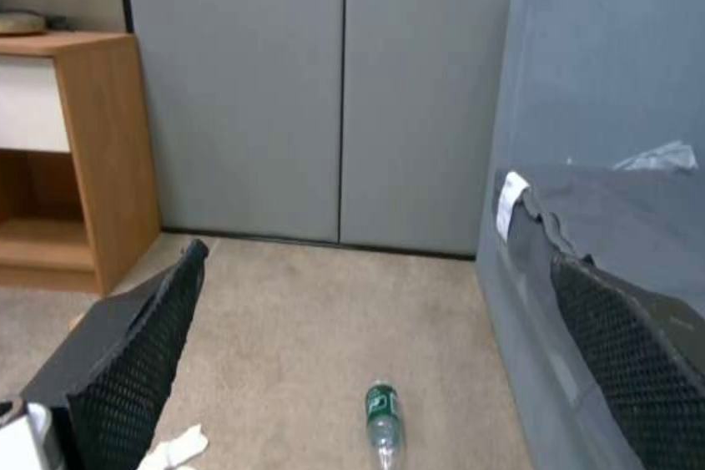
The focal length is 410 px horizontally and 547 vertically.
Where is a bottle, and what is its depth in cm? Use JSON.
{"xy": [385, 439], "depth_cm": 63.9}
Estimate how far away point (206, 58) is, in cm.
107.3
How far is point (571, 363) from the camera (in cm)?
47.7
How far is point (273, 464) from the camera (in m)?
0.643
